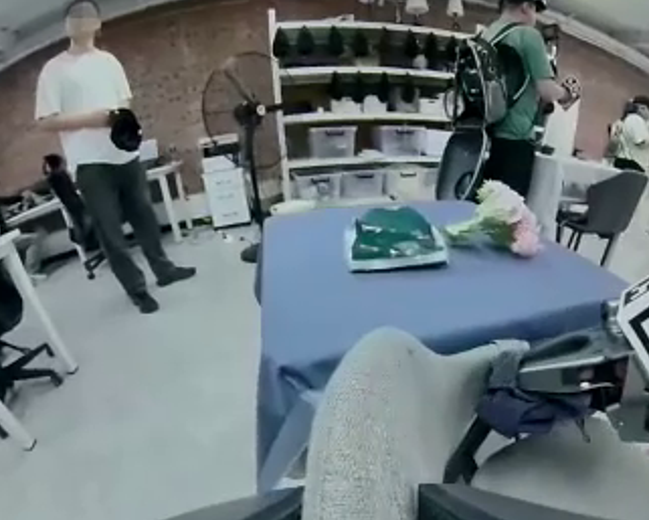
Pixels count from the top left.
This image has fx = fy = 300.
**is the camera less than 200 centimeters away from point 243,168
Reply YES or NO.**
NO

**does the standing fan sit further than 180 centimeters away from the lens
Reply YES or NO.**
YES

